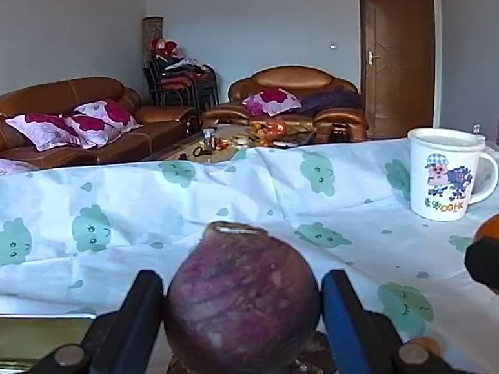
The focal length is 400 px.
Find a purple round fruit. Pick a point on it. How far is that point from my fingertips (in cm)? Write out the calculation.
Where the fingertips would meet: at (240, 282), depth ≈ 13.1 cm
Purple round fruit: at (243, 298), depth ≈ 10.1 cm
Ahead = object depth − fingertip depth = 10.1 − 13.1 = -3.0 cm
Right of the fingertips ≈ 0.1 cm
Down from the fingertips ≈ -0.4 cm
Straight-line distance = √(ahead² + right² + down²) = √((-3.0)² + 0.1² + (-0.4)²) = 3.0 cm
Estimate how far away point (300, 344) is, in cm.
10.5
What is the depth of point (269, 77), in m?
4.040
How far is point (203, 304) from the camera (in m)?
0.101
